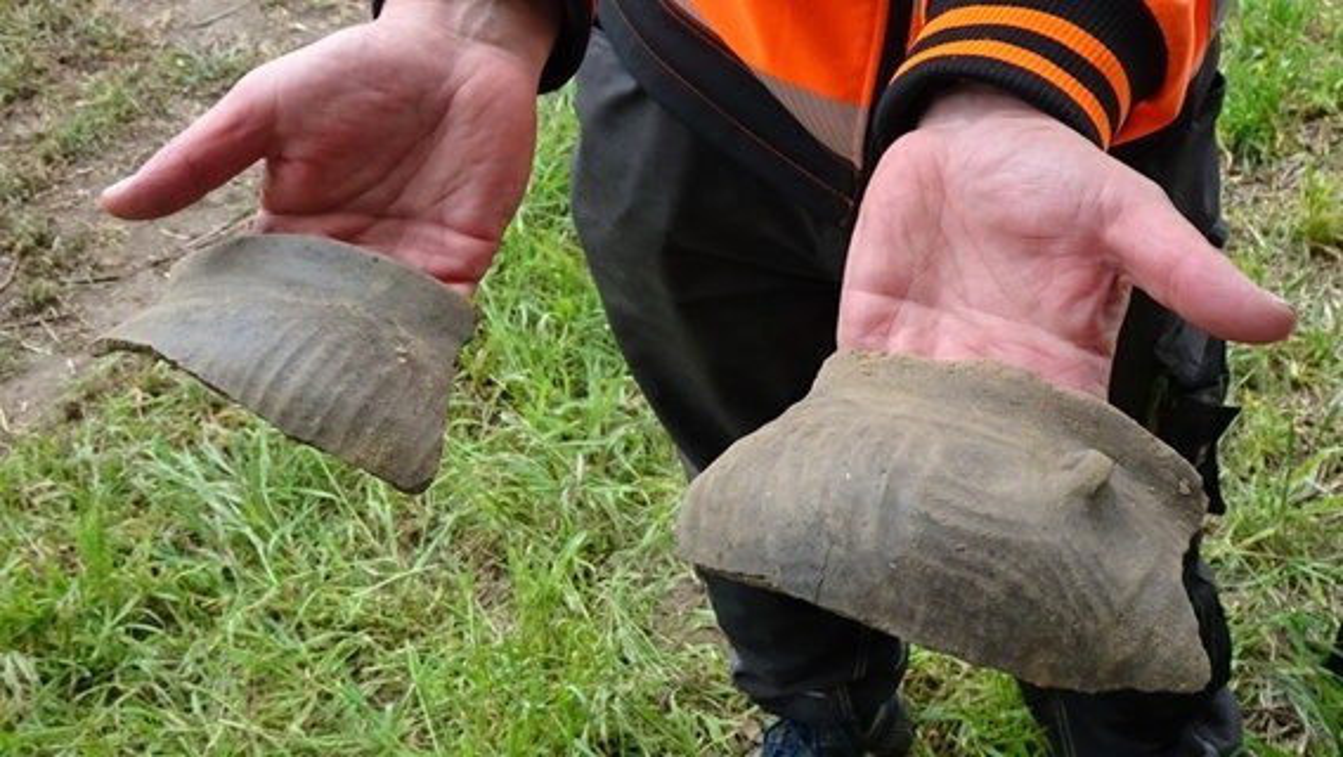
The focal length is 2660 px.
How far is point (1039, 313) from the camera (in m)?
0.81
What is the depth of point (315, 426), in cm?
84.5
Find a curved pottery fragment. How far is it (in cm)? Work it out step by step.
Location: (968, 523)
Endpoints: (717, 462), (1181, 571)
Size in the image = √((1181 - 717)² + (571 - 462)²) = 477 px
Actual size ≈ 13.5 cm
Depth = focal length × actual size / size in the image = 2660 × 13.5 / 477 = 75.3 cm
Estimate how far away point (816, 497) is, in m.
0.76
